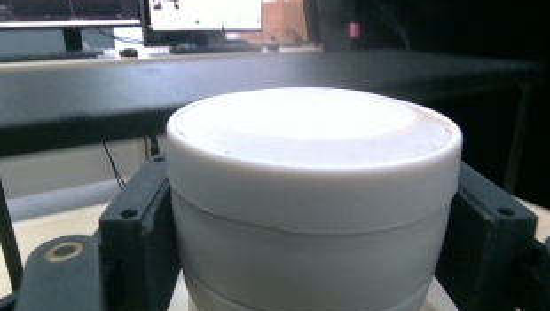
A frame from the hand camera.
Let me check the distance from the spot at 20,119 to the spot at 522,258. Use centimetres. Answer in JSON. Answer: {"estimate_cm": 18.2}
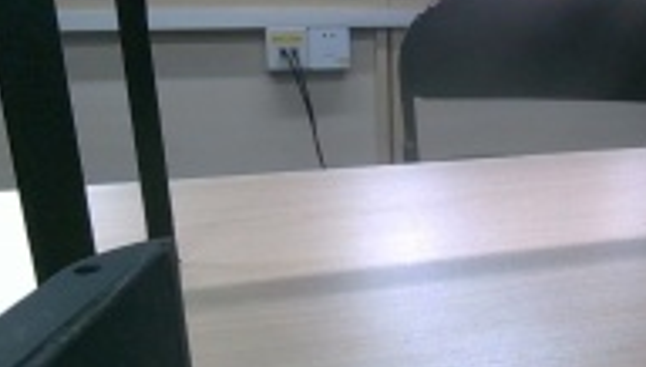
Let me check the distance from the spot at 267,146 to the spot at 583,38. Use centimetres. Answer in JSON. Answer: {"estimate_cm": 76.8}
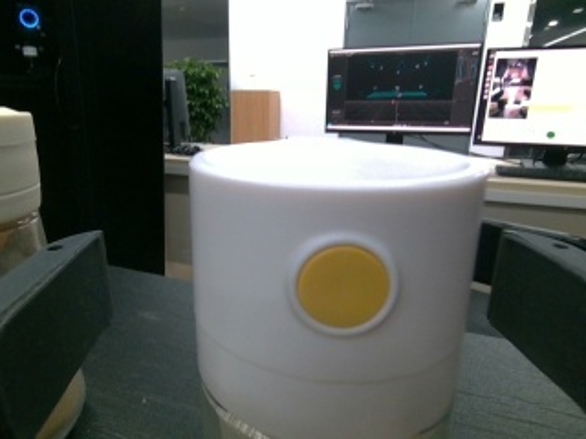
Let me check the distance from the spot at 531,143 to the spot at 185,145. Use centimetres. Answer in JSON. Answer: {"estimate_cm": 151.2}
